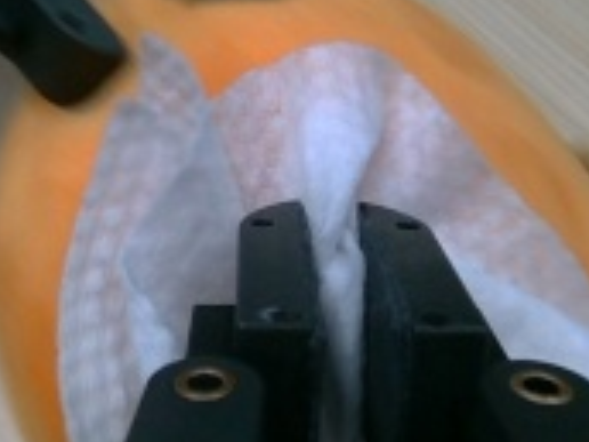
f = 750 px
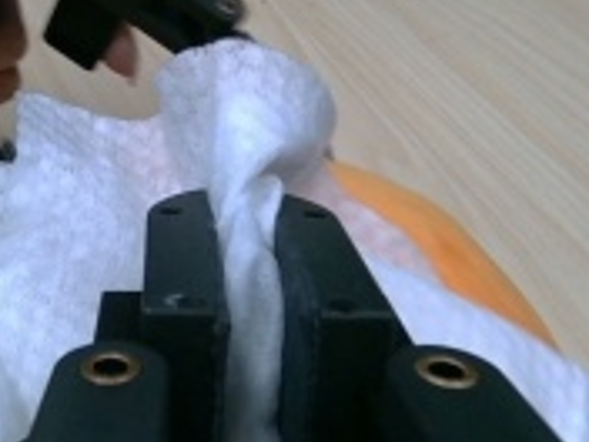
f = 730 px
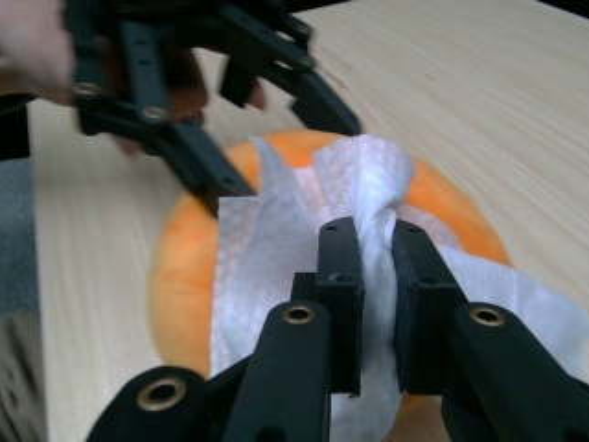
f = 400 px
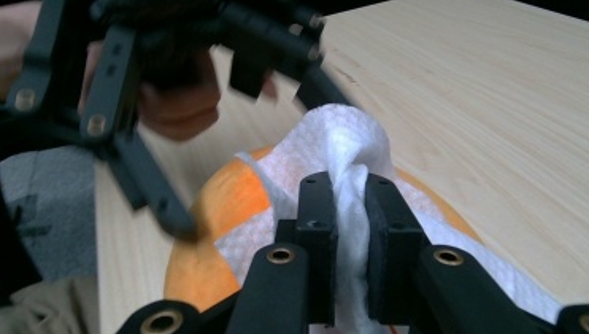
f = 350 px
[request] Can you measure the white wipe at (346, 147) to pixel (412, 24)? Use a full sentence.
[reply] The white wipe at (346, 147) and pixel (412, 24) sit about 44 centimetres from each other.
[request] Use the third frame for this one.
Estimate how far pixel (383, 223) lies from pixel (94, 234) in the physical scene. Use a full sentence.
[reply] The real-world distance between pixel (94, 234) and pixel (383, 223) is approximately 22 centimetres.
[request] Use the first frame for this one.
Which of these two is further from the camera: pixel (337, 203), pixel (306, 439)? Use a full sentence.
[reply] Of the two, pixel (337, 203) and pixel (306, 439), the farther is pixel (337, 203).
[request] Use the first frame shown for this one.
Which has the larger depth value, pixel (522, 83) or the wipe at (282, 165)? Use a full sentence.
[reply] From the camera's viewpoint, the farther of pixel (522, 83) and the wipe at (282, 165) is pixel (522, 83).
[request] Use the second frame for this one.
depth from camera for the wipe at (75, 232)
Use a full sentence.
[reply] From the lens, the wipe at (75, 232) is about 12 centimetres away.
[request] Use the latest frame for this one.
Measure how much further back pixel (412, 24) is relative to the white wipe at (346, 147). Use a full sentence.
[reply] Compared with the white wipe at (346, 147), pixel (412, 24) is farther from the lens by 37 centimetres.
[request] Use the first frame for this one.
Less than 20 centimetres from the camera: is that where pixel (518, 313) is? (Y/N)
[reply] Y
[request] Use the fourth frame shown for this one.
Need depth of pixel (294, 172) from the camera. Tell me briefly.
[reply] The scene depth at pixel (294, 172) is 13 centimetres.
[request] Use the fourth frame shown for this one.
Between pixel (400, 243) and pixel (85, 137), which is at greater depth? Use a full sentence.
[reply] Of pixel (400, 243) and pixel (85, 137), the one farther from the camera is pixel (85, 137).
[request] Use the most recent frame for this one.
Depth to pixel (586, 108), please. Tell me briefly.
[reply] The range from the camera to pixel (586, 108) is 30 centimetres.
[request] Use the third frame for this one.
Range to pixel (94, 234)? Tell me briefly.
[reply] Pixel (94, 234) lies at roughly 26 centimetres from the camera.
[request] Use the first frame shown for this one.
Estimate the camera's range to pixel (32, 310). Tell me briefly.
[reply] Measured from the camera, pixel (32, 310) is 11 centimetres away.
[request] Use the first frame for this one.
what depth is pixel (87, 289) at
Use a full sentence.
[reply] Seen from the camera, pixel (87, 289) lies at a depth of 10 centimetres.
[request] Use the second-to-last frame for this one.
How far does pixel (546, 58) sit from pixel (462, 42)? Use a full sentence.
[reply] The real-world distance between pixel (462, 42) and pixel (546, 58) is approximately 9 centimetres.
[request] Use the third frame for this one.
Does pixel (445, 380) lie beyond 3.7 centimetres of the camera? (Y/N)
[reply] Y
